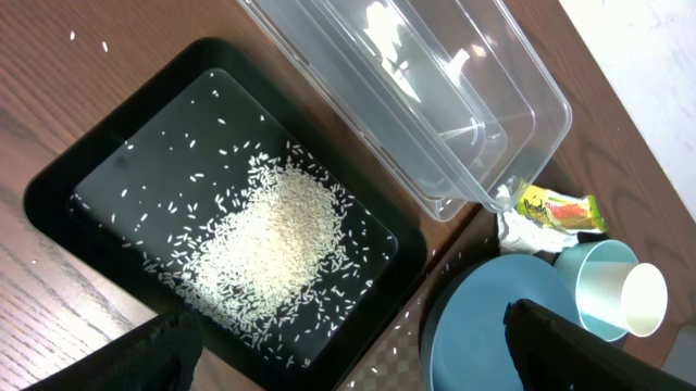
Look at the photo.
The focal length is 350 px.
Q: Figure out whether the shallow black tray at 88,172 lies left or right of the hand.
(1) left
(2) right
A: (1) left
Q: How close are the fingertips to the white cup at 622,288, distance-wise?
(1) 581 mm
(2) 394 mm
A: (2) 394 mm
Q: I'd like to know the vertical offset, gripper frame, from my fingers' line to the blue dish at 464,353.
(1) down: 257 mm
(2) up: 257 mm
A: (1) down: 257 mm
Q: What's the left-right separation from the fingertips to the blue dish at 464,353?
(1) left: 128 mm
(2) right: 128 mm
A: (2) right: 128 mm
Q: From the fingertips, how far forward (along the gripper axis) is the blue dish at 464,353?
(1) 108 mm
(2) 383 mm
(3) 58 mm
(4) 204 mm
A: (4) 204 mm
